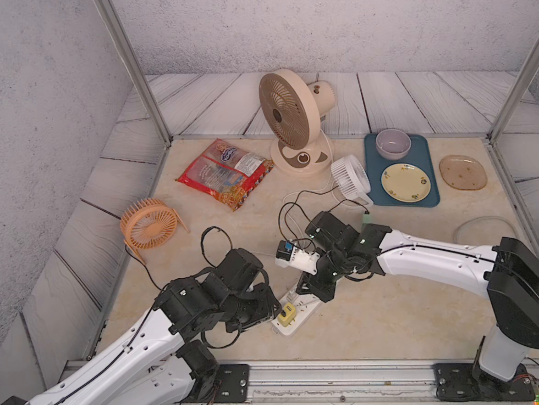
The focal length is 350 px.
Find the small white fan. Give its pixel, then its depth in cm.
(350, 176), 96.7 cm
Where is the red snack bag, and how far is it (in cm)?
(229, 174), 107.3 cm
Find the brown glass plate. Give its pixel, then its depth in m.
(461, 172), 1.129 m
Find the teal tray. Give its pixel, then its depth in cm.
(412, 180), 109.5 cm
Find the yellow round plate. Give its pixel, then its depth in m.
(404, 182), 1.093 m
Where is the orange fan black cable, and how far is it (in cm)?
(123, 244), 87.7 cm
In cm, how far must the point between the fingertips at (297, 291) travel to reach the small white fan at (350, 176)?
34.4
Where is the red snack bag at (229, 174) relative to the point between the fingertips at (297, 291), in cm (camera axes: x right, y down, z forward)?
-22.2, -25.5, 29.0
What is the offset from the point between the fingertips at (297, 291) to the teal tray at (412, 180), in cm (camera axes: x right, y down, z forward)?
35.1, -23.4, 31.2
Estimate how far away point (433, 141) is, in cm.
122.7
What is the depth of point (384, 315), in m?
0.84
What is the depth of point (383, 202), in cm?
102.8
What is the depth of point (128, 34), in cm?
97.4
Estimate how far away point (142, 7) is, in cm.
92.3
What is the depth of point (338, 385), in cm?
75.7
